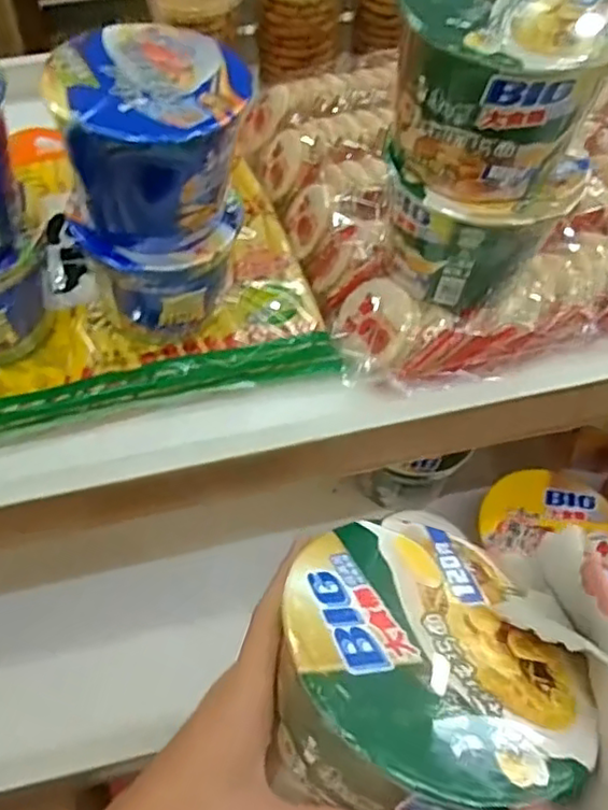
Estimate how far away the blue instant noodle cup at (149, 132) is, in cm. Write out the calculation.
Endpoints: (147, 23), (147, 242)
True size: about 15.3 cm
Size in the image = 242 - 23 = 219 px
Focal length: about 680 px
Depth = focal length * true size / size in the image = 680 * 15.3 / 219 = 47.5 cm
